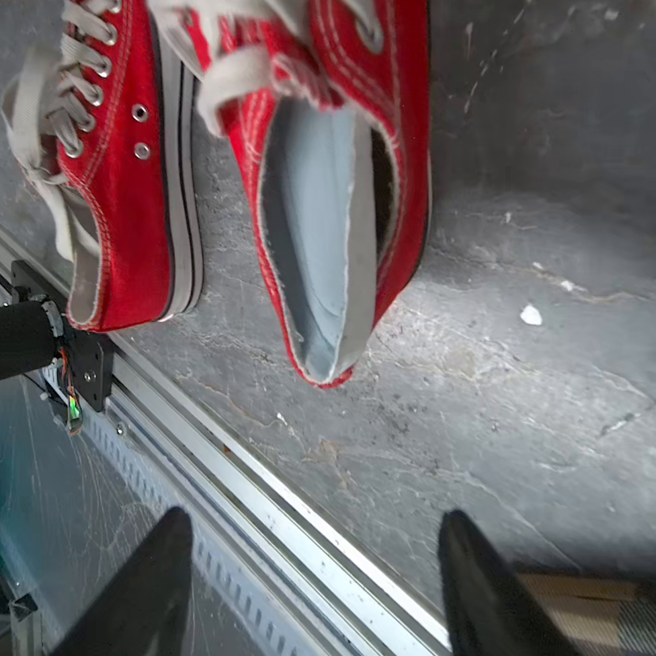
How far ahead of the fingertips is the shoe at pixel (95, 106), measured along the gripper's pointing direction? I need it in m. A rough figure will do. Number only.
0.20
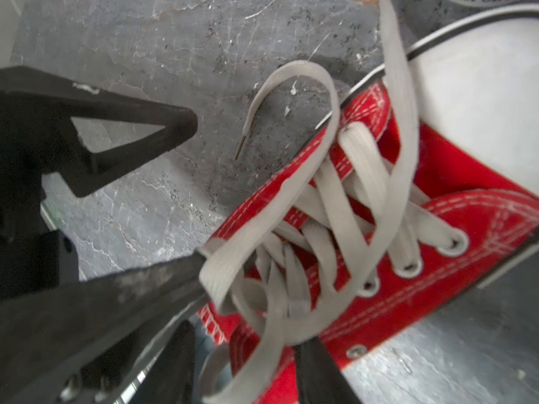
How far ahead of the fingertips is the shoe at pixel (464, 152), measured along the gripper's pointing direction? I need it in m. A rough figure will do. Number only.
0.03
